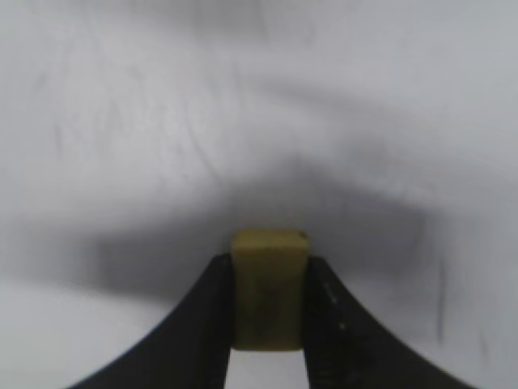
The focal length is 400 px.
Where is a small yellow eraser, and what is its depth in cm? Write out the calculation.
Position in the image: (269, 258)
Edges: (270, 231), (270, 350)
Span in pixels = 350 - 231 = 119 px
Real span ~ 3.5 cm
Distance = focal length * real span / span in pixels = 400 * 3.5 / 119 = 11.8 cm
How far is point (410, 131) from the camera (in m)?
0.12
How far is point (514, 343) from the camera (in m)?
0.14
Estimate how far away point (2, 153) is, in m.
0.11
